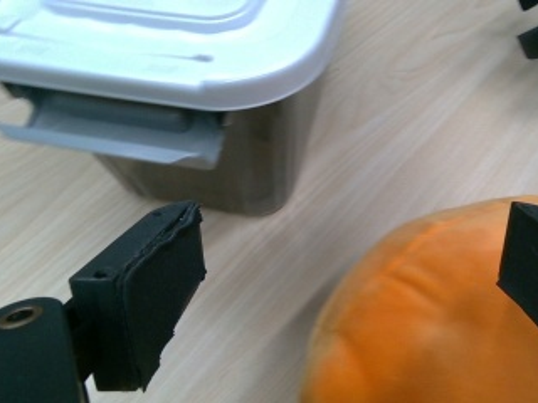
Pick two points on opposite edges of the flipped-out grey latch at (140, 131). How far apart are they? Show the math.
True size ≈ 8.6 cm
Edges: (30, 116), (220, 142)
Size in the image = √((220 - 30)² + (142 - 116)²) = 192 px
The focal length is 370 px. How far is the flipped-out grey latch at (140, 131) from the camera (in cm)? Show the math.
Distance = focal length × true size / size in the image = 370 × 8.6 / 192 = 16.6 cm
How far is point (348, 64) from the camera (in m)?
0.349
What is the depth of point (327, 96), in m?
0.323
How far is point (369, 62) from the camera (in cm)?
35.1
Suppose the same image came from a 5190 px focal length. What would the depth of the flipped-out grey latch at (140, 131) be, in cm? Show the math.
Distance = focal length × true size / size in the image = 5190 × 8.6 / 192 = 232.5 cm
